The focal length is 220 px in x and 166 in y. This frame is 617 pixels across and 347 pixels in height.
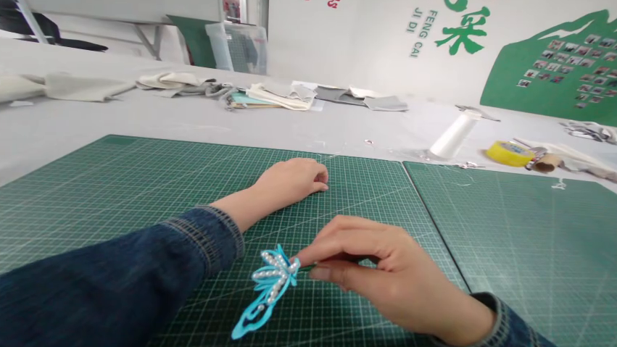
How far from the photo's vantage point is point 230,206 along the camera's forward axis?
0.938 ft

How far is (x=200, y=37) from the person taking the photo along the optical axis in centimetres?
190.5

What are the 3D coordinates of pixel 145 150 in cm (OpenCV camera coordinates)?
(-30.3, -6.2, 48.6)

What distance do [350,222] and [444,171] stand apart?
42.7 cm

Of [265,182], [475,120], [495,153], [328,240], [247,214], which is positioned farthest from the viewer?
[495,153]

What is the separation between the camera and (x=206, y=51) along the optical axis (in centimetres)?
203.6

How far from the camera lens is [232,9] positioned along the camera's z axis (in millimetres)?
2533

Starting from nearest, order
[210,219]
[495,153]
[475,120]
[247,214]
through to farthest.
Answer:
1. [210,219]
2. [247,214]
3. [475,120]
4. [495,153]

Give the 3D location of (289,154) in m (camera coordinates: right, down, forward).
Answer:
(-0.037, -0.058, 0.510)

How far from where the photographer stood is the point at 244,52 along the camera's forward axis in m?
2.17

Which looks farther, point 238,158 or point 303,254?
point 238,158

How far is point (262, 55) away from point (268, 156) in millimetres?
2746

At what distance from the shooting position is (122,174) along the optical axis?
1.401 ft

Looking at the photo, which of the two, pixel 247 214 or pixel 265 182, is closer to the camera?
pixel 247 214

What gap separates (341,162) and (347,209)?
6.14 inches

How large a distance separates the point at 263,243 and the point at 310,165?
0.497 ft

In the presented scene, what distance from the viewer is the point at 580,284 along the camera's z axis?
290mm

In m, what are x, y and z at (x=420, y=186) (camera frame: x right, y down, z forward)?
(0.236, 0.037, 0.446)

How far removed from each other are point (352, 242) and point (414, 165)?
409mm

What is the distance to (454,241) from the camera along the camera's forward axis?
13.28 inches

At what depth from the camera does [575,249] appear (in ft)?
1.12

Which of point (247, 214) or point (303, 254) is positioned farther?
point (247, 214)

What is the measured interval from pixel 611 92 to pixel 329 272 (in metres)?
6.44
